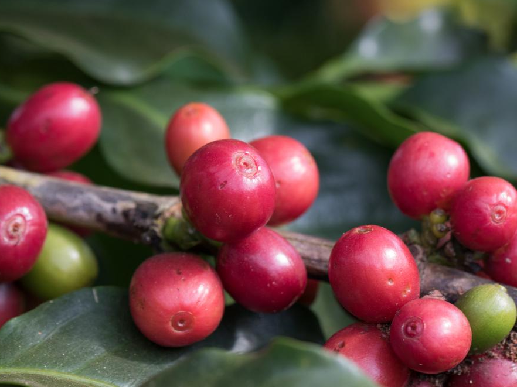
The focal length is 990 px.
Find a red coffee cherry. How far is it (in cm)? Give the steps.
Pixel: (227, 190)
Endpoints: (218, 140), (236, 239)
Apparent size = sqrt((236 - 218)**2 + (239 - 140)**2) = 101 px
True size ~ 1.3 cm
Depth = focal length * true size / apparent size = 990 * 1.3 / 101 = 12.7 cm
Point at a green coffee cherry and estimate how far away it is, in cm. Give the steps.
Pixel: (61, 265)
Endpoints: (34, 294), (83, 240)
Apparent size = sqrt((83 - 34)**2 + (294 - 240)**2) = 73 px
True size ~ 1.1 cm
Depth = focal length * true size / apparent size = 990 * 1.1 / 73 = 14.9 cm
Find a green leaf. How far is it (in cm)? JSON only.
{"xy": [106, 344], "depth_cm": 13.9}
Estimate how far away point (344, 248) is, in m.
0.129
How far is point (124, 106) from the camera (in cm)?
19.8
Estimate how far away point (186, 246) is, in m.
0.142
